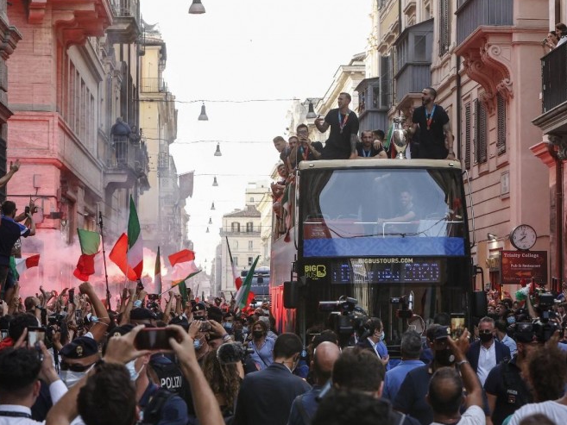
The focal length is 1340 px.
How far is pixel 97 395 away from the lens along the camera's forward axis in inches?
180

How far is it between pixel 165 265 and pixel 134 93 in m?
8.94

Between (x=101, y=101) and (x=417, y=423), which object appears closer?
(x=417, y=423)

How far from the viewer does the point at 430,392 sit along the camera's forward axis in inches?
254

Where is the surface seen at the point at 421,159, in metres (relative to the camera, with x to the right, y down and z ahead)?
(1.86, -0.71, 18.04)

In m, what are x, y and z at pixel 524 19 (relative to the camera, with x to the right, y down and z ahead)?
(5.58, -4.48, 31.06)

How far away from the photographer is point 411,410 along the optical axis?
832cm

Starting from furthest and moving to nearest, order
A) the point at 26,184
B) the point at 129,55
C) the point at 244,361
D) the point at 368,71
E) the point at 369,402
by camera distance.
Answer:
the point at 368,71 > the point at 129,55 > the point at 26,184 > the point at 244,361 > the point at 369,402

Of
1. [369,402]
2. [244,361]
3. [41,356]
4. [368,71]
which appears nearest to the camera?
[369,402]

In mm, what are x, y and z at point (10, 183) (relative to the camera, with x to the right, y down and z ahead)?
(-5998, -646, 29606)

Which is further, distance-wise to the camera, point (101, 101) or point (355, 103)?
point (355, 103)

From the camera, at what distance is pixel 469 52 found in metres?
32.4

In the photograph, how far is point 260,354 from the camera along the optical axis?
43.1ft

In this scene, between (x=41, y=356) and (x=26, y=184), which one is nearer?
(x=41, y=356)

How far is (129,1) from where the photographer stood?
46128 mm

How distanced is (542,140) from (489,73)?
3.18m

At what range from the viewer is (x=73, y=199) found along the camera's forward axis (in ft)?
111

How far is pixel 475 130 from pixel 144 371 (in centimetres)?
2935

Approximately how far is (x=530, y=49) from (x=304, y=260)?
1493cm

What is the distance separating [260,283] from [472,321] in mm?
45287

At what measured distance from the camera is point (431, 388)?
644 cm

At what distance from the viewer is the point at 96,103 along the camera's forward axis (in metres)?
40.4

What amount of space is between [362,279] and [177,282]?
21.6 feet
